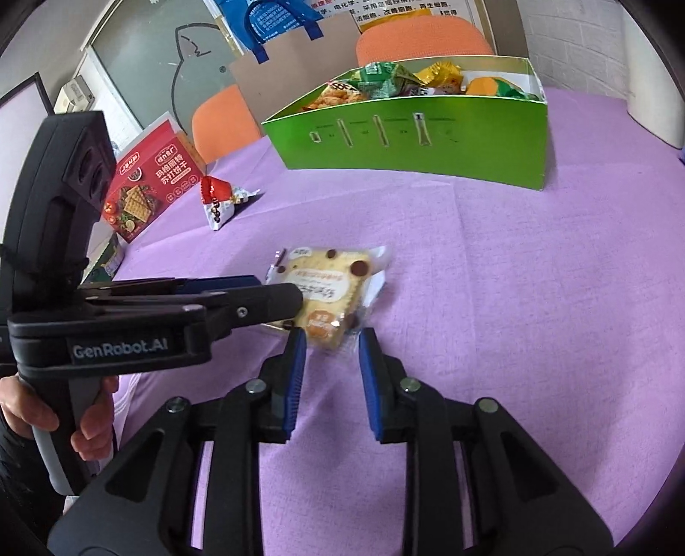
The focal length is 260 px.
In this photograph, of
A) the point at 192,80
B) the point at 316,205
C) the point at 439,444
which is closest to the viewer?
the point at 439,444

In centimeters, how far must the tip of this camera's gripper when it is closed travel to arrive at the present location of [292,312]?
2.6

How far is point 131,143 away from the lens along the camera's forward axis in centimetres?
39.7

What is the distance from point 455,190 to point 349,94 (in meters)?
0.149

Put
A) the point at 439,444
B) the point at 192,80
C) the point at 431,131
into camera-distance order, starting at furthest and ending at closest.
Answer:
the point at 192,80
the point at 431,131
the point at 439,444

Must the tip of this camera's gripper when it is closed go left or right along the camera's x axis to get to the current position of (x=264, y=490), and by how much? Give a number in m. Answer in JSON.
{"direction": "left", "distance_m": 0.035}

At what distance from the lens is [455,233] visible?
150 millimetres

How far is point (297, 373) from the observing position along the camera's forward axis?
0.310ft

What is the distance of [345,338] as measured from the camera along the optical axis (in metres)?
0.134

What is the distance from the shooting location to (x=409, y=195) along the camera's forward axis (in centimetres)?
18.9

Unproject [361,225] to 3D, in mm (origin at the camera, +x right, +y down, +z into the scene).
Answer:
(23, -32, 188)

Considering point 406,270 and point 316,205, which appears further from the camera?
point 316,205

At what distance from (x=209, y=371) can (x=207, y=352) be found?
4.03 inches

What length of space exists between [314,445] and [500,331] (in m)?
0.104

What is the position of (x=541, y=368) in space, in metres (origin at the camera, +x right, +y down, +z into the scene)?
(0.095, 0.044, 0.084)

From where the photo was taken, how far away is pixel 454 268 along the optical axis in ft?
0.447

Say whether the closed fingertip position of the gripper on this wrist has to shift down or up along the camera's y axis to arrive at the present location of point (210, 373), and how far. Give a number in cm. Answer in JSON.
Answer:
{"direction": "down", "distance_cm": 3.4}

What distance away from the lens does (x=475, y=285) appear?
0.124m

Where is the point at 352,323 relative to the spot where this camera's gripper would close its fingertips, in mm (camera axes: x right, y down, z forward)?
(10, -9, 5)

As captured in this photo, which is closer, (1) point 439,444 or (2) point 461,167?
(1) point 439,444

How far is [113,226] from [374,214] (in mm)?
528

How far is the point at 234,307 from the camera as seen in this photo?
105mm

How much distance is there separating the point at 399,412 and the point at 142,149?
1.852 feet

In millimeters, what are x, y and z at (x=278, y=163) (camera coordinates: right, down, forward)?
(-70, -143, 330)

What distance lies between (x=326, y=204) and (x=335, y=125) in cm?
7.3

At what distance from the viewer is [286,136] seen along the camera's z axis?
0.836ft

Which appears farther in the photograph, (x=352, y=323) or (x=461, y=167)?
(x=461, y=167)
